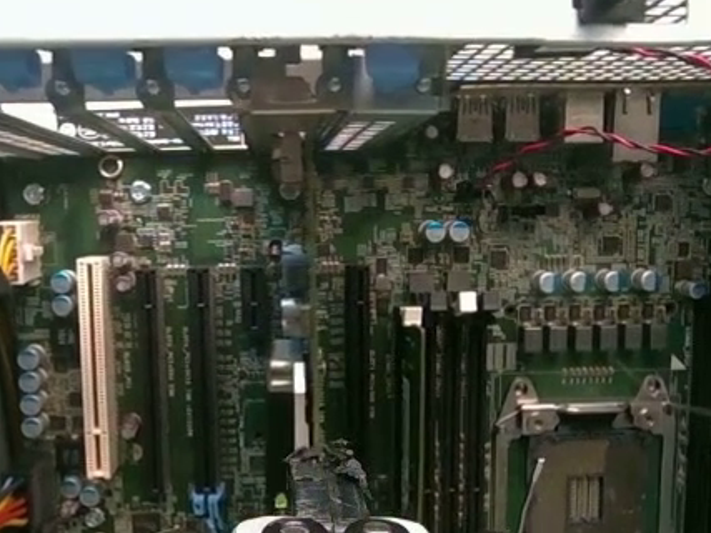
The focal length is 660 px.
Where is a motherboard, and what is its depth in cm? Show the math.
Pixel: (438, 307)
Opposite edges: (18, 332), (694, 354)
Apparent size = sqrt((694 - 18)^2 + (354 - 332)^2) = 676 px
Actual size ≈ 27.6 cm
Distance from the camera = focal length * actual size / apparent size = 660 * 27.6 / 676 = 26.9 cm
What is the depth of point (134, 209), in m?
0.258
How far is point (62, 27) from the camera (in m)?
0.107
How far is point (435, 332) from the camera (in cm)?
26.0
